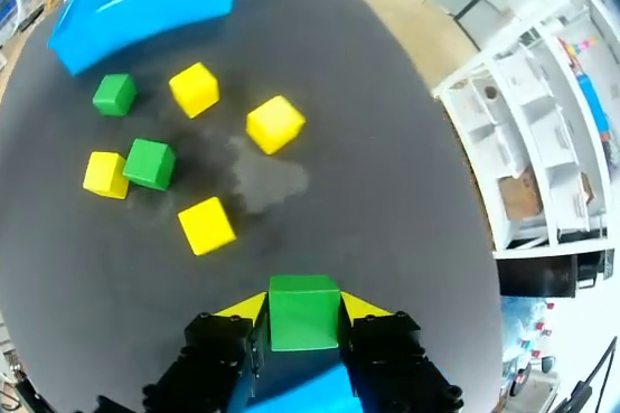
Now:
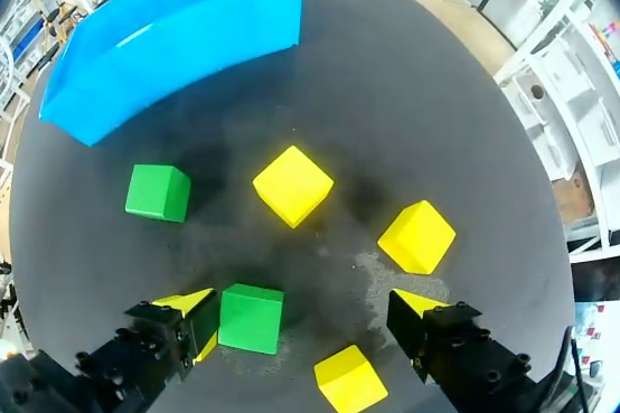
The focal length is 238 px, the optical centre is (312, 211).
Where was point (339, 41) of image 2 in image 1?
[262, 12]
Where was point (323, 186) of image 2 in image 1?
[210, 84]
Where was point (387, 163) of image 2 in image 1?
[268, 84]
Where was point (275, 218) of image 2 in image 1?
[181, 112]
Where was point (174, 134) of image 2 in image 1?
[133, 65]
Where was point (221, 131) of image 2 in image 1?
[163, 63]
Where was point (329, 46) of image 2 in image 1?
[253, 15]
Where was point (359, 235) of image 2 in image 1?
[235, 125]
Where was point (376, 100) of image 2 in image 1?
[273, 48]
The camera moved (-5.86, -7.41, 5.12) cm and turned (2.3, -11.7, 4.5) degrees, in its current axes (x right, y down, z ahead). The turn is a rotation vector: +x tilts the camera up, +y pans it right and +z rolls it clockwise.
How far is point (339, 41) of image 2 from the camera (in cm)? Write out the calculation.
In image 1: (262, 12)
Lens distortion: too large to triangulate
Depth ≈ 17.0 cm
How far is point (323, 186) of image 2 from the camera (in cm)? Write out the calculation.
In image 1: (210, 84)
Lens distortion: too large to triangulate
Depth ≈ 11.7 cm
